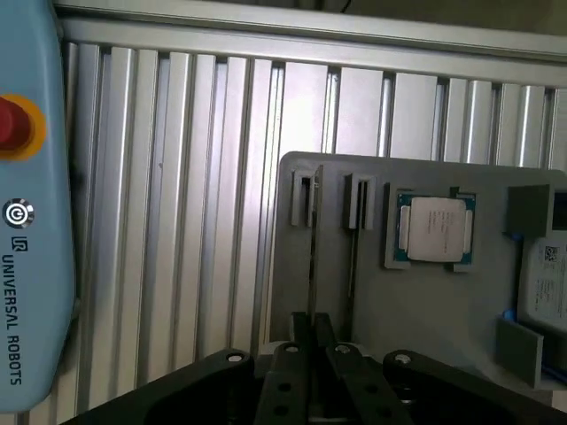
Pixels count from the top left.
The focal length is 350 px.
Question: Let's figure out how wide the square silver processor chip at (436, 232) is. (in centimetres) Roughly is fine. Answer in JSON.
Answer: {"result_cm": 4}

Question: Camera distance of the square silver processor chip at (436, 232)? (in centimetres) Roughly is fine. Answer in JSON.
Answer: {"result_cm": 23}

